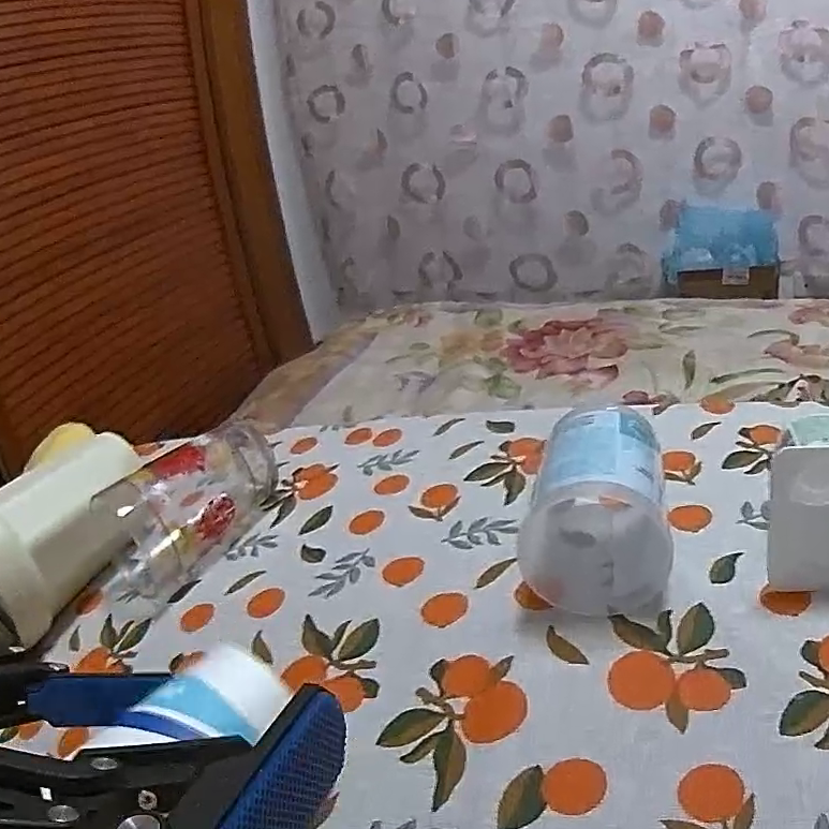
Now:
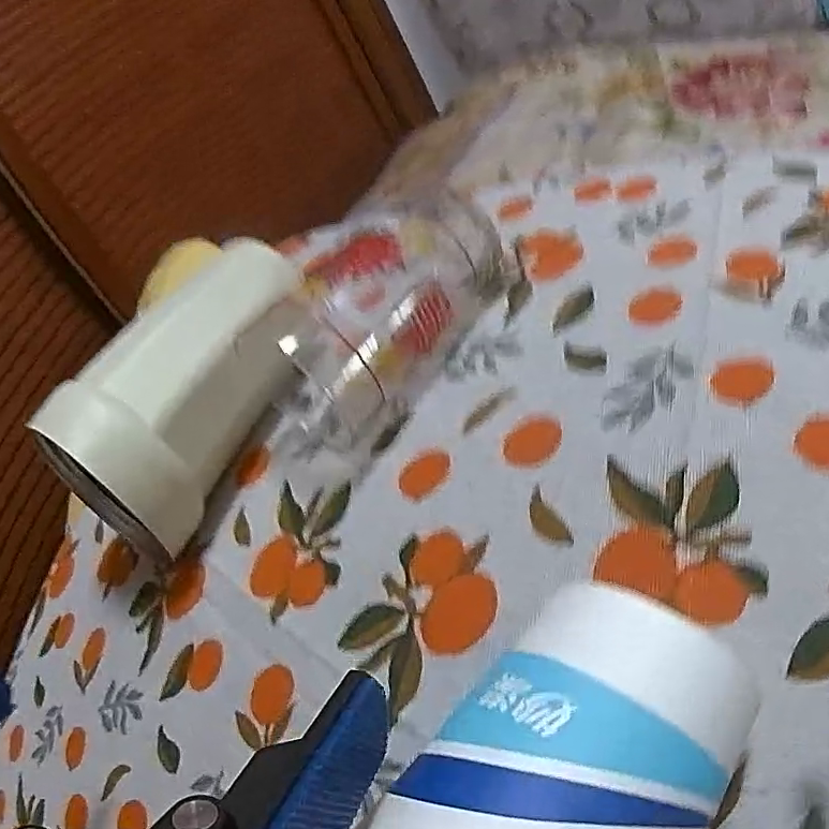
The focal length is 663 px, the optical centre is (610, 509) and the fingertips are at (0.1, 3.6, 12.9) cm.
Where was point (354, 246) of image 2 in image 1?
[176, 452]
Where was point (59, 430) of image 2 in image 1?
out of view
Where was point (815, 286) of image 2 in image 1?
[476, 509]
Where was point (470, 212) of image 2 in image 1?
[261, 444]
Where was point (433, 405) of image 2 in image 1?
[213, 575]
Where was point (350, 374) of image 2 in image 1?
[162, 547]
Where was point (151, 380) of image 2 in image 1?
[31, 514]
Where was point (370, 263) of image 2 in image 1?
[184, 467]
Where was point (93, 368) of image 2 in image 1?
out of view
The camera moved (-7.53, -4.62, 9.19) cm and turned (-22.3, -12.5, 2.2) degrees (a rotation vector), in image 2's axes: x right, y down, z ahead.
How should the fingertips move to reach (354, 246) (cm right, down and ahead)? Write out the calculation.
In image 1: (176, 452)
Lens distortion: too large to triangulate
Depth ≈ 22.8 cm
Right of the camera ≈ -9.9 cm
Down from the camera ≈ -10.2 cm
From the fingertips = (right, down, depth) − fingertips = (-9.9, -10.2, 22.8) − (0.1, 3.6, 12.9) = (-10.0, -13.8, 9.9) cm
Would the fingertips close on that exact spot? no
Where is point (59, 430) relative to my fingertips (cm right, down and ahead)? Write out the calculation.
In image 1: out of view, so can't triangulate
Depth ≈ 18.3 cm
Right of the camera ≈ -20.7 cm
Down from the camera ≈ -3.0 cm
From the fingertips = (right, down, depth) − fingertips = (-20.7, -3.0, 18.3) − (0.1, 3.6, 12.9) = (-20.8, -6.6, 5.4) cm
Would the fingertips close on that exact spot? no
